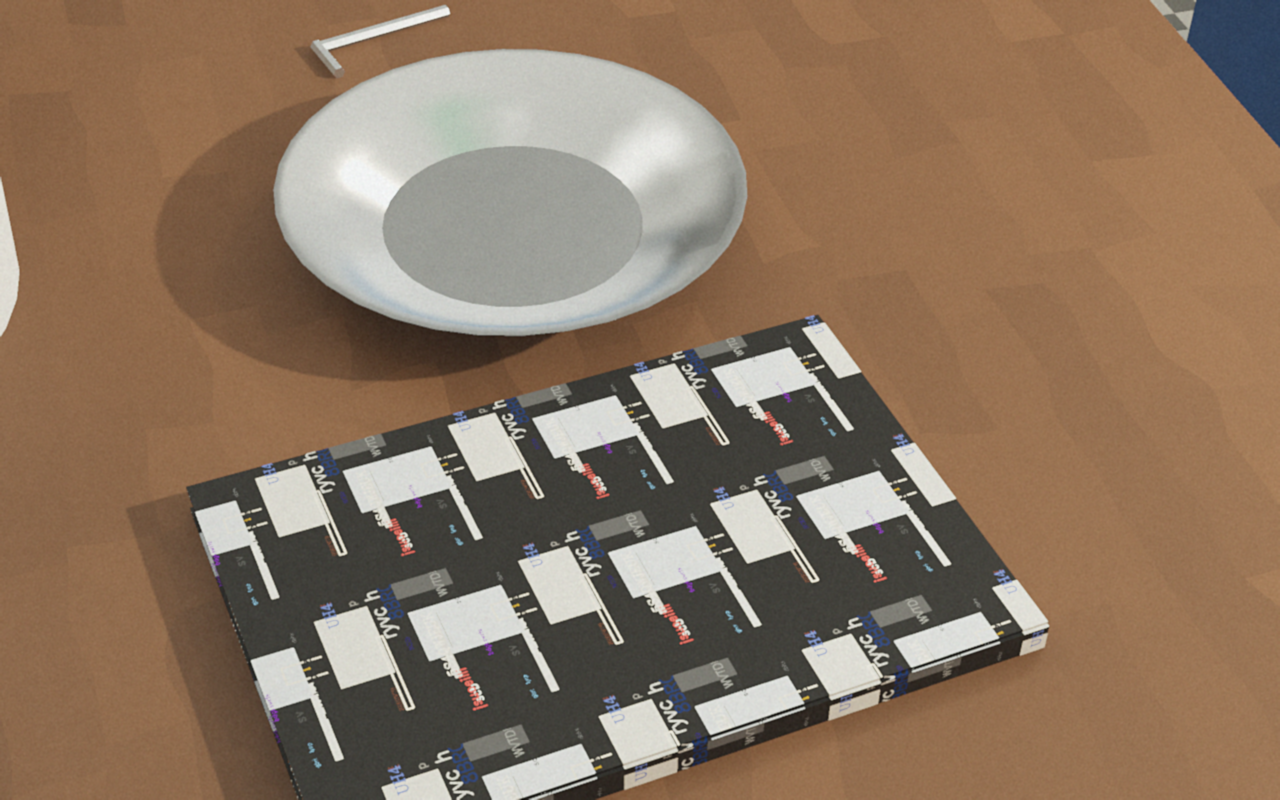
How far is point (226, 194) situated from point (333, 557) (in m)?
0.187

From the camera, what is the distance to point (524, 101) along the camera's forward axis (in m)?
0.734

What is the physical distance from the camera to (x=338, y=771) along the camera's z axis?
52.2 centimetres

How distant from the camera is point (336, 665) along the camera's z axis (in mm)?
547

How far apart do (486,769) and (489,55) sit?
306 mm

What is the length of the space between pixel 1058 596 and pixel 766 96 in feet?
0.835

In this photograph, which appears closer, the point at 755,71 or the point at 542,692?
the point at 542,692

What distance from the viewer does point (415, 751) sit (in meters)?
0.527

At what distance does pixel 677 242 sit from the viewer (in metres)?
0.678

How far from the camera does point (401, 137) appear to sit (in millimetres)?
720

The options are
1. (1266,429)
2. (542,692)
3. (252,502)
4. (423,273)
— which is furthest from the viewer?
(423,273)

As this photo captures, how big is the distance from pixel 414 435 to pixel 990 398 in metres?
0.179

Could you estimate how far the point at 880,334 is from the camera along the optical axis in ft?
2.178

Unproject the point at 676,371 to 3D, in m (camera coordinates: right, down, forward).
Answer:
(0.011, -0.009, 0.634)

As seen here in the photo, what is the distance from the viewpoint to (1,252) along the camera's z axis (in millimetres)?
650

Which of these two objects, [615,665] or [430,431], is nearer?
[615,665]

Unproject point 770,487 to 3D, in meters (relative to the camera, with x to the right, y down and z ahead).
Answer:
(0.038, 0.025, 0.598)
